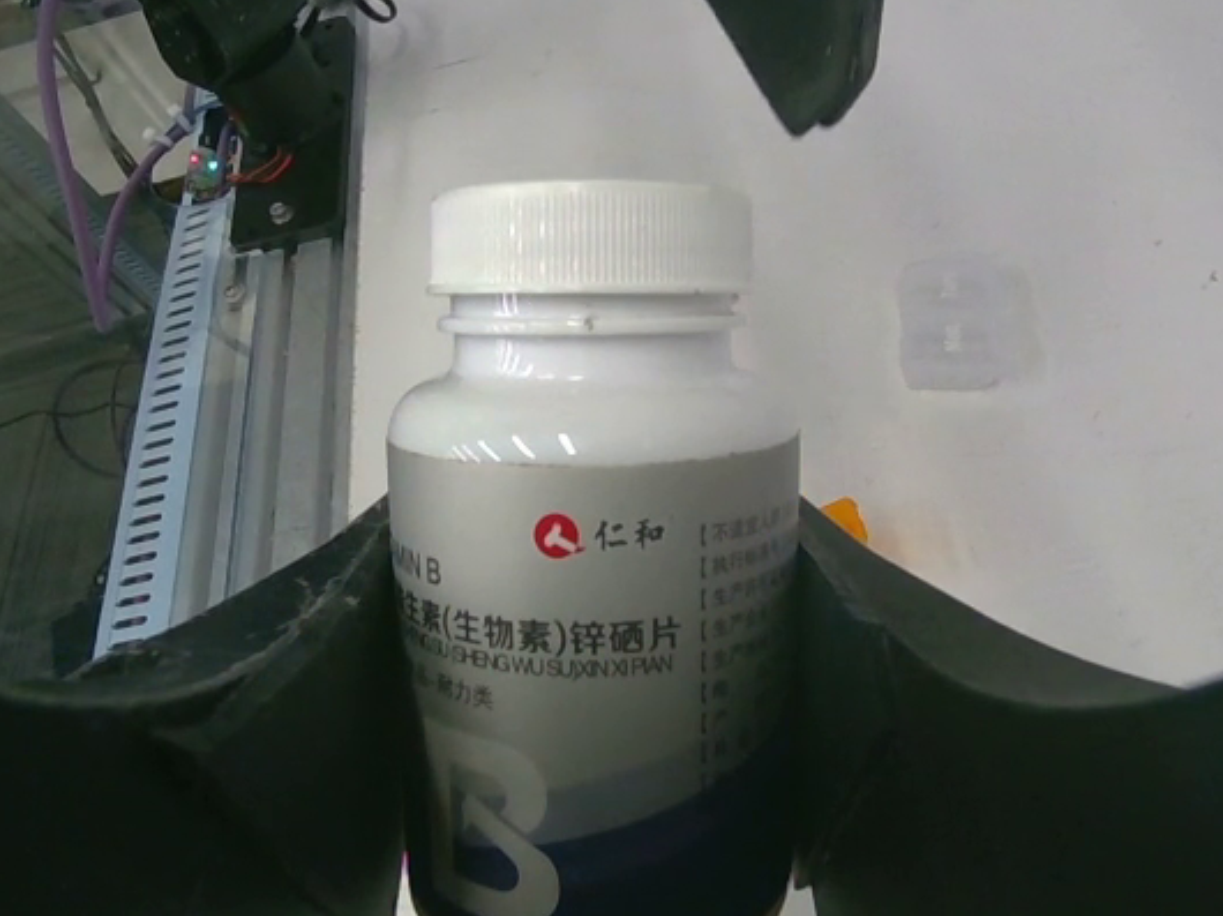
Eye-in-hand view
Q1. In the real world, how wide is the ribbed cap?
A1. 11 millimetres

Q2. Estimate the true distance between the ribbed cap at (x=520, y=236) and the vial at (x=596, y=476).
A2. 26 millimetres

Q3. wondering how long the ribbed cap is
a. 36 millimetres
b. 108 millimetres
c. 62 millimetres
d. 188 millimetres
A3. a.

Q4. From where this photo was taken, how far away is the ribbed cap?
a. 48 millimetres
b. 25 millimetres
c. 92 millimetres
d. 176 millimetres
A4. c.

